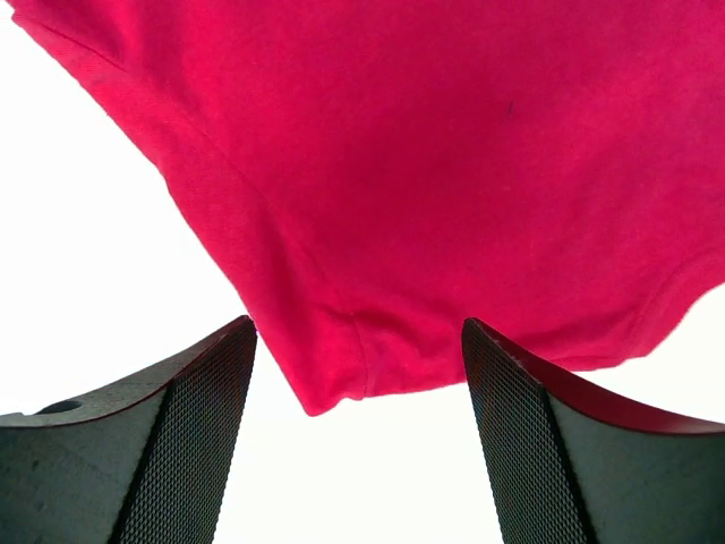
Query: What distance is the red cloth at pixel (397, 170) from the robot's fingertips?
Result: 73 mm.
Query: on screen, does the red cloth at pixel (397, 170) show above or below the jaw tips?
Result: Above.
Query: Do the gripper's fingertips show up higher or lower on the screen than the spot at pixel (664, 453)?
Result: Higher.
